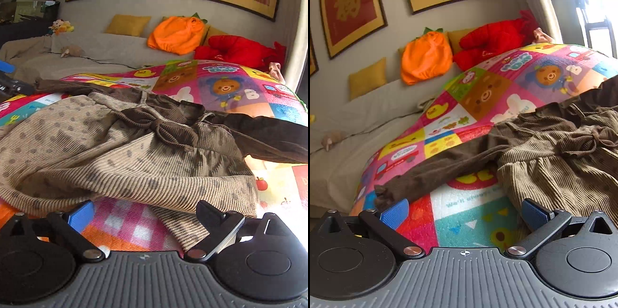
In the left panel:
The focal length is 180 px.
**What's the camera depth reading for the spot at pixel <134, 225>, in cm? Return JSON.**
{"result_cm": 17.1}

**What's the camera depth reading for the spot at pixel <4, 156>, in cm? Return JSON.**
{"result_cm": 16.0}

**What's the camera depth reading for the spot at pixel <152, 122>, in cm? Return JSON.**
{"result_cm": 28.8}

**What's the camera depth reading for the spot at pixel <120, 61>, in cm? Return JSON.**
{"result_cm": 127.4}

**What's the camera depth reading for the spot at pixel <169, 13>, in cm? Return JSON.**
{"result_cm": 114.9}

**What's the camera depth reading for the spot at pixel <242, 147>, in cm? Return JSON.**
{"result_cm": 29.8}

